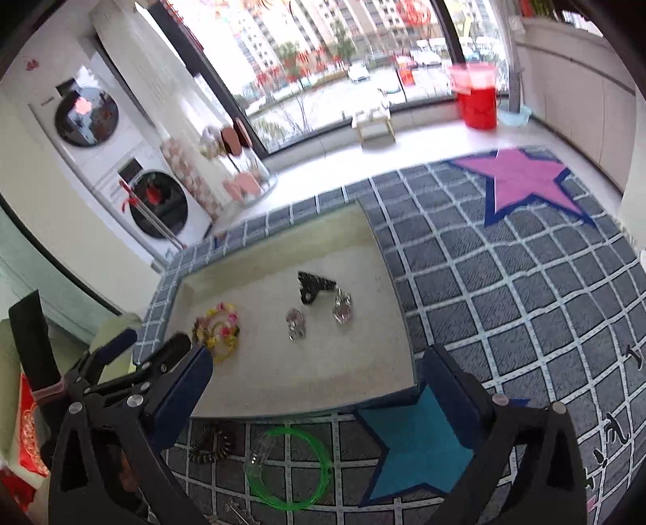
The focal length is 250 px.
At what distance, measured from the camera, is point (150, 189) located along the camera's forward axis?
1292 millimetres

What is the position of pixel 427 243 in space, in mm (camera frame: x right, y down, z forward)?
(108, -21, 241)

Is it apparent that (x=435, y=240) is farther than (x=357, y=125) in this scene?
No

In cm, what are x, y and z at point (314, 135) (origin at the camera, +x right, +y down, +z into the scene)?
(-6.2, -98.1, 174.8)

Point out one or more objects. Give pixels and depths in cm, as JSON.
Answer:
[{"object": "mat", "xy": [506, 283], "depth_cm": 17.6}]

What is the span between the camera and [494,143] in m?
1.15

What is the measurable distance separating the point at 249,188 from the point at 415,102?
1392mm

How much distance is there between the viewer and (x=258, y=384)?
21.2 cm

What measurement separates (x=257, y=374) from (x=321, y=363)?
68mm

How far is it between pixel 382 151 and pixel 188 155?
4.550 feet

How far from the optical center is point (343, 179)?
4.832ft

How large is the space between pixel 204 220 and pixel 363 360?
186.8 centimetres

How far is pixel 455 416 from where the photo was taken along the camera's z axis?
0.07 m

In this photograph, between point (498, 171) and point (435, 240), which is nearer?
point (435, 240)

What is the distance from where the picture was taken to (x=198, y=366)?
0.09 meters

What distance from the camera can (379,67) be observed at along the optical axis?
1354mm

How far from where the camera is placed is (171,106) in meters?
1.35

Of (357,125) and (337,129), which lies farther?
(337,129)
